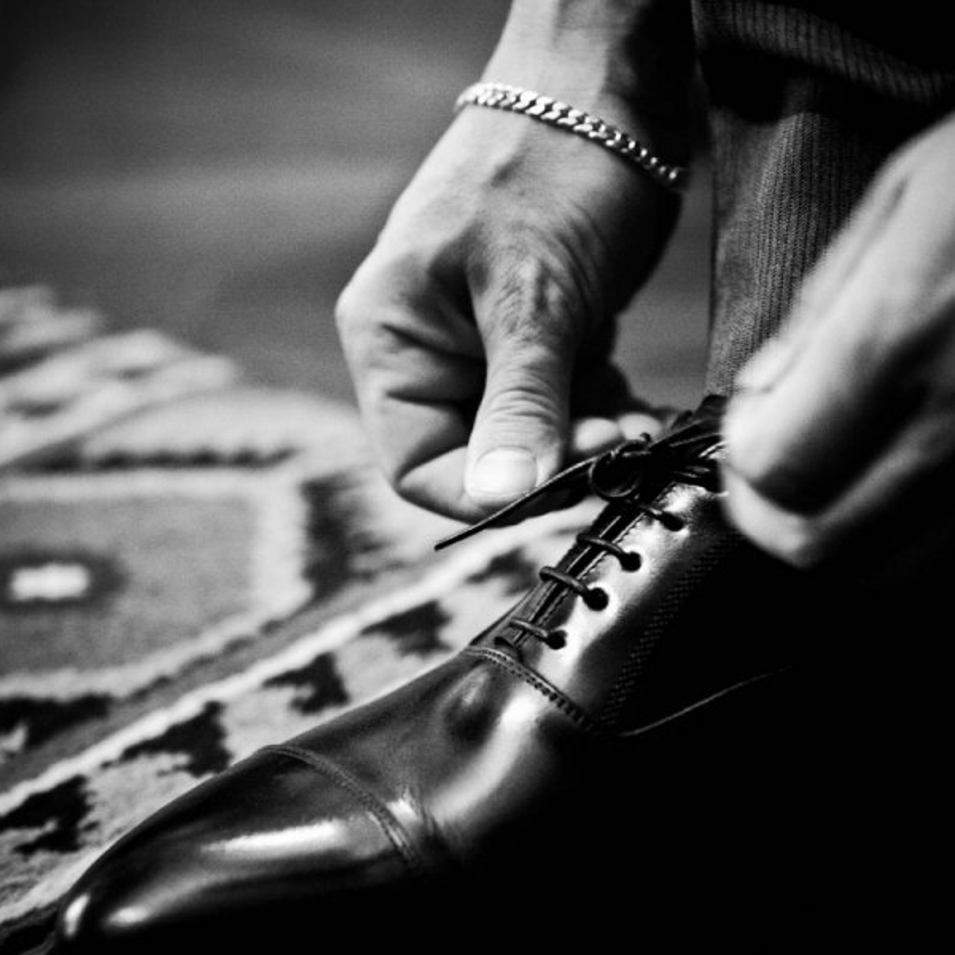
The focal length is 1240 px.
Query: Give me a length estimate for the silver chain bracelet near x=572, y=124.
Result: My estimate is 7.0 cm.
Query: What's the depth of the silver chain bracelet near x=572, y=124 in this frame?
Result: The depth is 36.8 cm.
